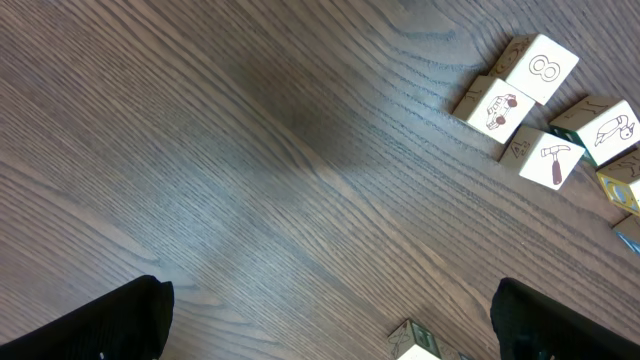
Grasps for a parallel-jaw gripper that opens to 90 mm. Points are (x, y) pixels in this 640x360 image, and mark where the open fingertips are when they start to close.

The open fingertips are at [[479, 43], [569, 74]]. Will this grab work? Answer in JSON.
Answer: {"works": true}

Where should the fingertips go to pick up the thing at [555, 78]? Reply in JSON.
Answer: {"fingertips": [[458, 131], [536, 31]]}

